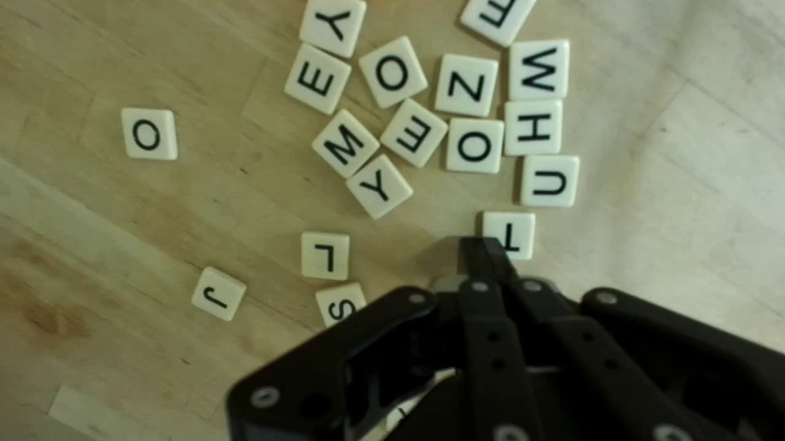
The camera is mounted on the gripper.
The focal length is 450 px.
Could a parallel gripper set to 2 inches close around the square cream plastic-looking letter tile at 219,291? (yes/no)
yes
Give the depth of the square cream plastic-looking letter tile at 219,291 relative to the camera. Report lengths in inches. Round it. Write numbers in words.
seven inches
